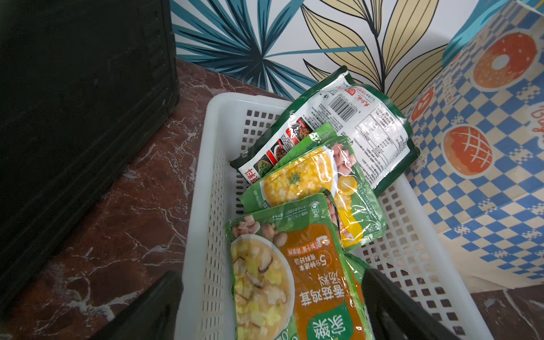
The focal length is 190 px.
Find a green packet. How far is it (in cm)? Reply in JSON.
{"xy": [295, 295], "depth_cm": 18.8}
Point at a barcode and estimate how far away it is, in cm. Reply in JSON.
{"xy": [344, 109], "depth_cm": 25.0}
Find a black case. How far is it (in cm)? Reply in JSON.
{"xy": [89, 95], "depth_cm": 17.0}
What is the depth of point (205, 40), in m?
0.428
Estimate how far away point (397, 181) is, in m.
0.258
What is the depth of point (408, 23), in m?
0.367
